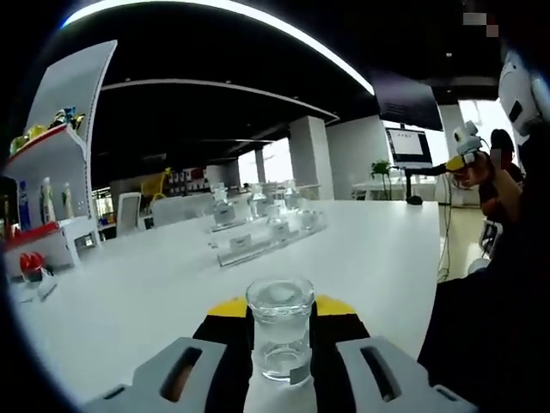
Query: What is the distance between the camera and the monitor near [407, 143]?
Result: ~86.4 centimeters
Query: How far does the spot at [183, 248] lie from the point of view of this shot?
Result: ~49.0 centimeters
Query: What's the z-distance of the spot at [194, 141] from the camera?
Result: ~458.1 centimeters
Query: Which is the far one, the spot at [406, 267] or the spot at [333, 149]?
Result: the spot at [333, 149]
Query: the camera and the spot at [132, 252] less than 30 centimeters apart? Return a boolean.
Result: false
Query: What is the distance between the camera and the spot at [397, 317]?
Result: ~14.2 centimeters
